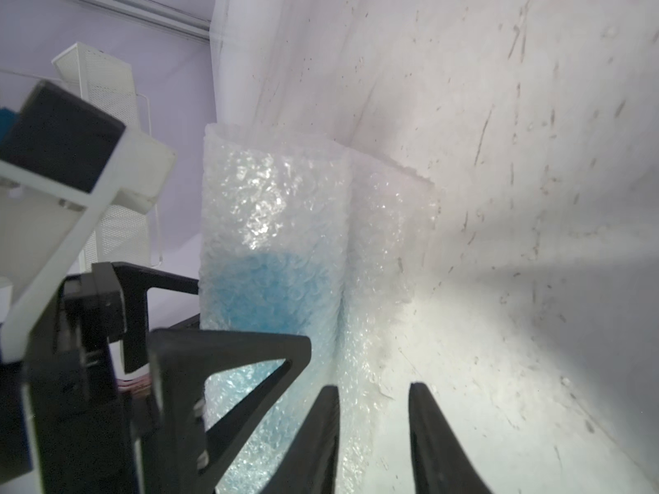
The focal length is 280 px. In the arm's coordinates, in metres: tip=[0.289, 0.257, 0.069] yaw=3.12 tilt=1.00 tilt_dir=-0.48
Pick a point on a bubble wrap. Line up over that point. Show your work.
Bubble wrap: at (314, 251)
Going straight down, the gripper lands at: (469, 355)
Gap right in the image ≈ -0.061 m
Gap up in the image ≈ 0.042 m
Image right, in the arm's axes = (cos(yaw), sin(yaw)) = (cos(3.12), sin(3.12)) = (-1.000, 0.022)
Image up, in the arm's axes = (-sin(yaw), cos(yaw)) = (-0.022, -1.000)
Move = gap right × image right + gap up × image up = -0.061 × (-1.000, 0.022) + 0.042 × (-0.022, -1.000) = (0.060, -0.043) m
Goal = tip + move = (0.289, 0.257) + (0.060, -0.043) = (0.349, 0.214) m
Length of the move = √(0.060² + (-0.043)²) = 0.074 m
Lined up before the move (within 0.02 m)? 0.074 ≥ 0.02, so no
